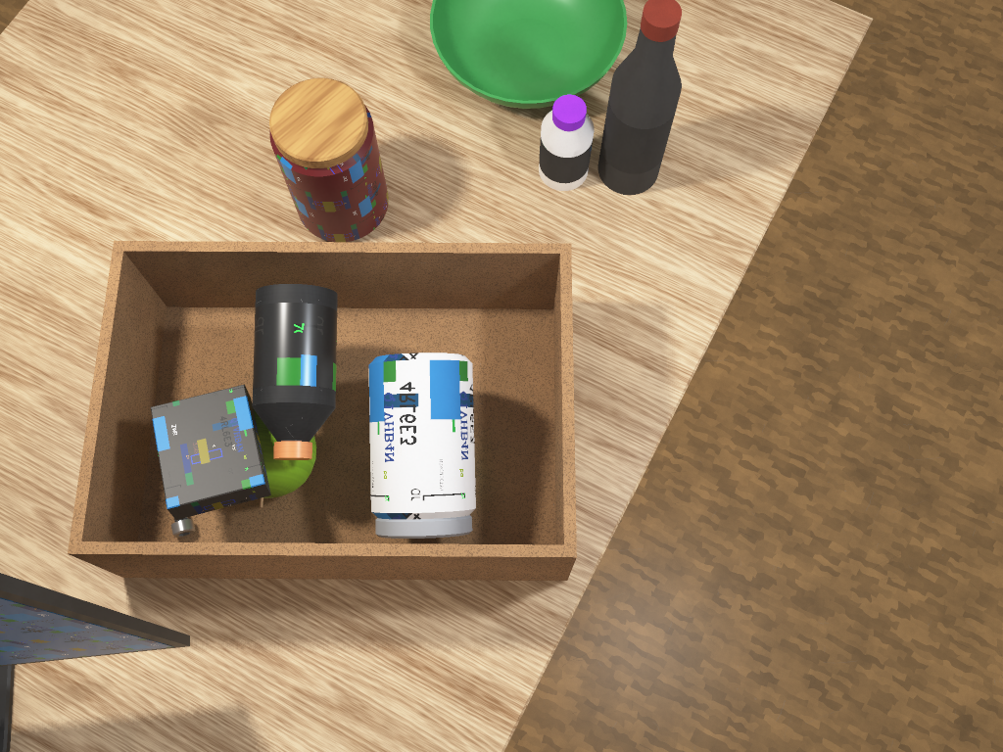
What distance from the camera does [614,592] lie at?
1578mm

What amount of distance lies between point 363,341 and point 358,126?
198 millimetres

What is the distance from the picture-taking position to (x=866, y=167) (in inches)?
71.91

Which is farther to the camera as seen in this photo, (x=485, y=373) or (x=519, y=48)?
(x=519, y=48)

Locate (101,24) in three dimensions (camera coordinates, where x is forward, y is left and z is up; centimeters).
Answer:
(107.0, 41.7, 36.6)

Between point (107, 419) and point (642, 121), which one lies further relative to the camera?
point (642, 121)

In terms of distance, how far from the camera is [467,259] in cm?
86.1

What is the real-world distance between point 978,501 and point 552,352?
1.006 m

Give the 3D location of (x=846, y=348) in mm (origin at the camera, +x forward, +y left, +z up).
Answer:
(1712, -576, 47)

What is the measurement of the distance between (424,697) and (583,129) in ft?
1.684

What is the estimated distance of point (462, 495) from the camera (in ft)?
2.653

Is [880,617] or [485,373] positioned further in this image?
[880,617]

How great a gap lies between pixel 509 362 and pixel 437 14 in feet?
1.196

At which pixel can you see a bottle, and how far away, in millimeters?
(642,104), 865 millimeters

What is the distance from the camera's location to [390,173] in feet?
3.315

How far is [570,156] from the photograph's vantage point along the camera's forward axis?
0.944 metres

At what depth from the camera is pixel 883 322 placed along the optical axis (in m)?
1.727

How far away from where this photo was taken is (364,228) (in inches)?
38.13
